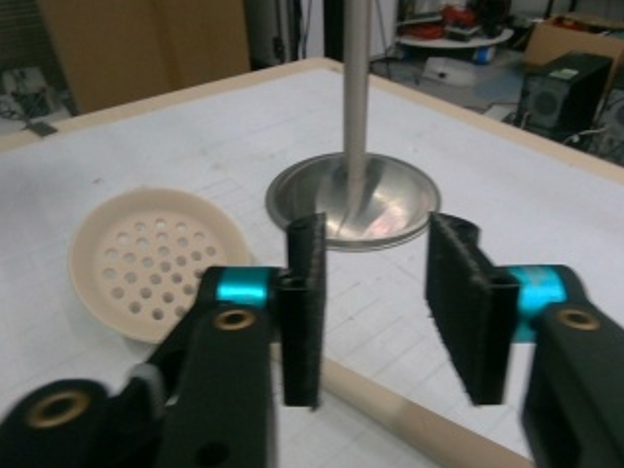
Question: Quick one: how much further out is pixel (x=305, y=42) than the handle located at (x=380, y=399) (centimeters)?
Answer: 158.8 cm

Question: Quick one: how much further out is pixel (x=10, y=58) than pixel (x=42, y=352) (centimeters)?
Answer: 183.5 cm

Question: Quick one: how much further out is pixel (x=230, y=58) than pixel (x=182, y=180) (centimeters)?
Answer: 154.4 cm

